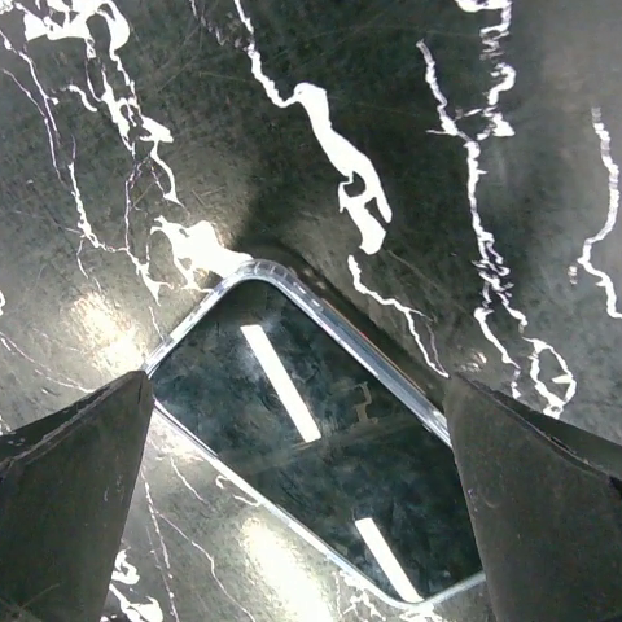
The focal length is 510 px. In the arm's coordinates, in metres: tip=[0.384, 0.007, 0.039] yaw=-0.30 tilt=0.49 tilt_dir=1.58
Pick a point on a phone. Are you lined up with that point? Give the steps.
Phone: pixel (275, 385)
Spot straight below the gripper: (305, 352)
Gap right in the picture ≈ -0.011 m
Gap up in the picture ≈ -0.014 m
Picture right, in the arm's axes = (cos(yaw), sin(yaw)) = (cos(-0.30), sin(-0.30)) = (0.955, -0.296)
Picture up, in the arm's axes = (-sin(yaw), cos(yaw)) = (0.296, 0.955)
Move = gap right × picture right + gap up × picture up = -0.011 × (0.955, -0.296) + (-0.014) × (0.296, 0.955) = (-0.015, -0.010) m
Target = tip + move = (0.384, 0.007) + (-0.015, -0.010) = (0.369, -0.003) m
Distance to move = √((-0.015)² + (-0.010)²) = 0.018 m
Lined up (within 0.02 m)? 0.018 < 0.02, so yes
